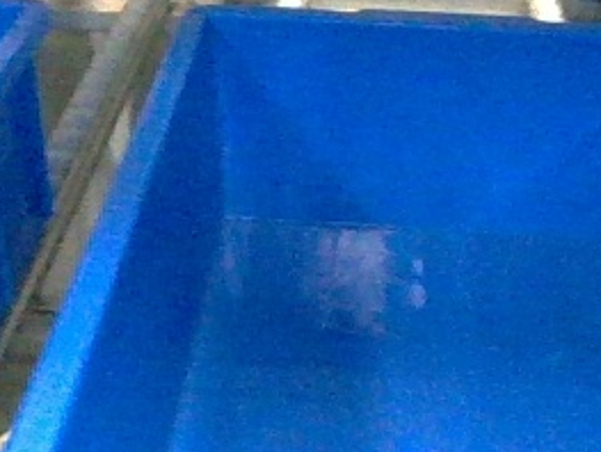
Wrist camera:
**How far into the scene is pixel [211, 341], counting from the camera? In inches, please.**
approximately 24.4 inches

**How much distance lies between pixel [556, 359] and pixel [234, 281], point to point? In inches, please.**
approximately 9.2 inches

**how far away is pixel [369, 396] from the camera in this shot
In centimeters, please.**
approximately 58.0 centimeters

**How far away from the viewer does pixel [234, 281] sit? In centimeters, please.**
approximately 66.8 centimeters

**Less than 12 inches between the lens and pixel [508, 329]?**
no

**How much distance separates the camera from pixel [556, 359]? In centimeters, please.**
approximately 61.2 centimeters

